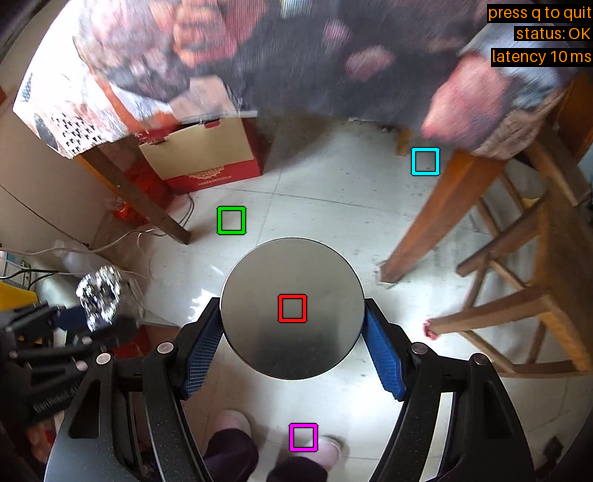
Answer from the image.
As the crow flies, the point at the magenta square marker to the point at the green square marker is 0.724 m.
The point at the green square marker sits 0.763 m from the camera.
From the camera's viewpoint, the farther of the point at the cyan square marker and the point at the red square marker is the point at the cyan square marker.
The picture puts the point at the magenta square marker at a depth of 0.468 m.
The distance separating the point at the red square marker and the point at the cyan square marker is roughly 0.915 m.
